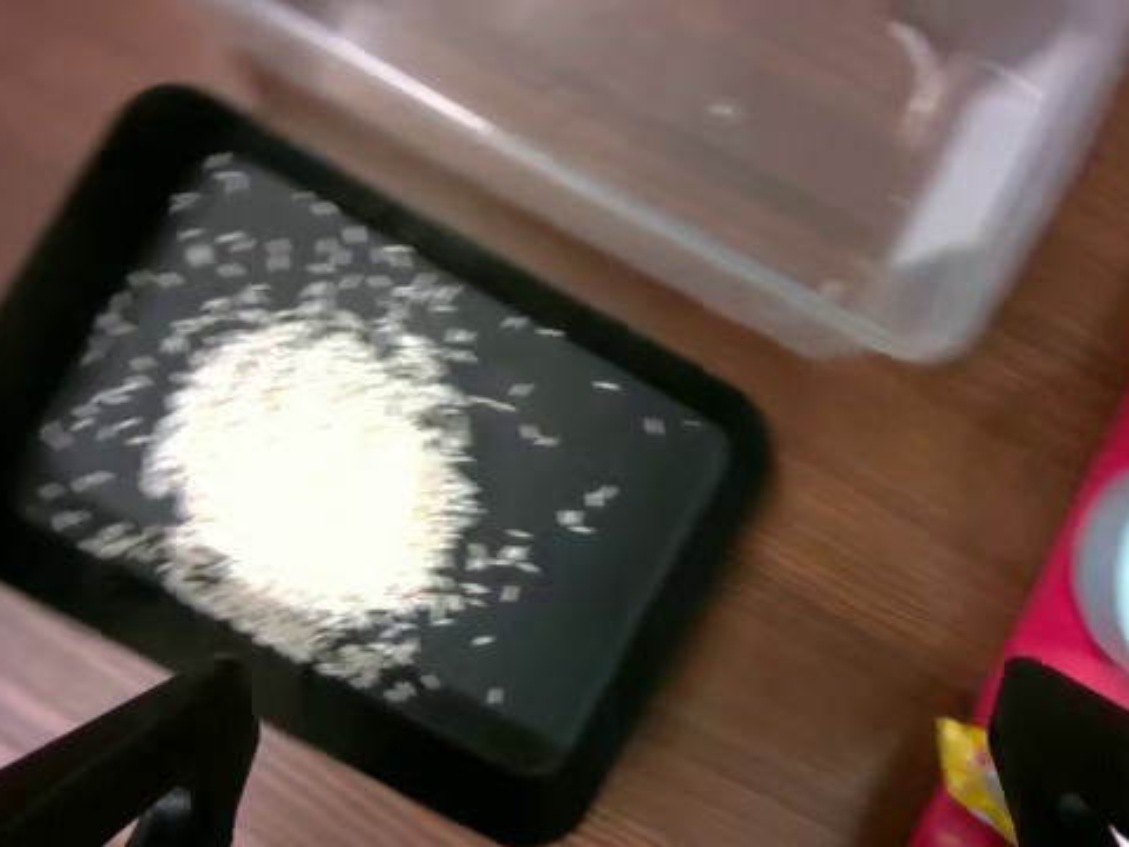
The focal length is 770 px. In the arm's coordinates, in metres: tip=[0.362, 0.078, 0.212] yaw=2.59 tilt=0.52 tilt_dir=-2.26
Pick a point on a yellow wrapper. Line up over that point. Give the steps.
Yellow wrapper: pixel (970, 777)
Where the gripper would land: (584, 539)
Error right in the picture ≈ 0.160 m
Error up in the picture ≈ -0.096 m
Picture right, in the arm's axes = (cos(yaw), sin(yaw)) = (cos(2.59), sin(2.59)) = (-0.852, 0.524)
Picture up, in the arm's axes = (-sin(yaw), cos(yaw)) = (-0.524, -0.852)
Move = error right × picture right + error up × picture up = 0.160 × (-0.852, 0.524) + (-0.096) × (-0.524, -0.852) = (-0.086, 0.166) m
Goal = tip + move = (0.362, 0.078) + (-0.086, 0.166) = (0.276, 0.244) m
Length of the move = √((-0.086)² + 0.166²) = 0.187 m
Lined up already (within 0.02 m)? 0.187 ≥ 0.02, so no
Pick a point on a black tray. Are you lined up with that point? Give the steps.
Black tray: pixel (504, 763)
Where the gripper would land: (584, 539)
Error right in the picture ≈ -0.031 m
Error up in the picture ≈ -0.091 m
Picture right, in the arm's axes = (cos(yaw), sin(yaw)) = (cos(2.59), sin(2.59)) = (-0.852, 0.524)
Picture up, in the arm's axes = (-sin(yaw), cos(yaw)) = (-0.524, -0.852)
Move = error right × picture right + error up × picture up = -0.031 × (-0.852, 0.524) + (-0.091) × (-0.524, -0.852) = (0.074, 0.061) m
Goal = tip + move = (0.362, 0.078) + (0.074, 0.061) = (0.436, 0.139) m
Length of the move = √(0.074² + 0.061²) = 0.096 m
Lined up (within 0.02 m)? 0.096 ≥ 0.02, so no
